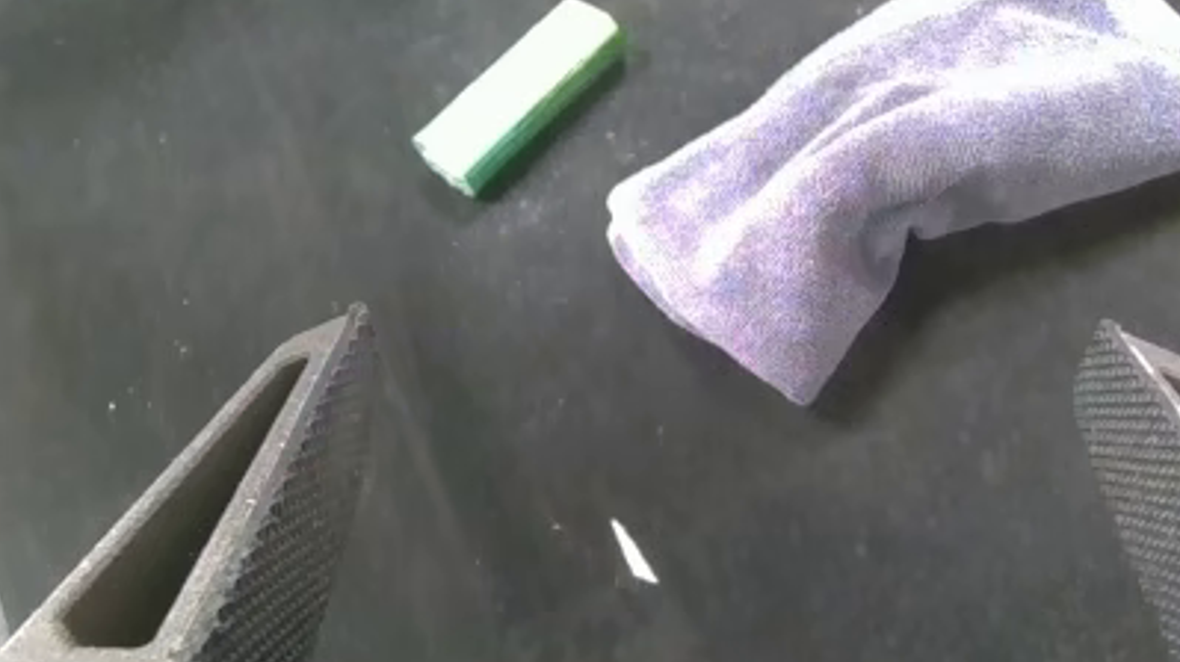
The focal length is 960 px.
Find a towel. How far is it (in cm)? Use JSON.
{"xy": [989, 107], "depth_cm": 26.3}
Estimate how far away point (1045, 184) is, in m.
0.269
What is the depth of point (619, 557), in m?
0.274
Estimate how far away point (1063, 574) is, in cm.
24.4
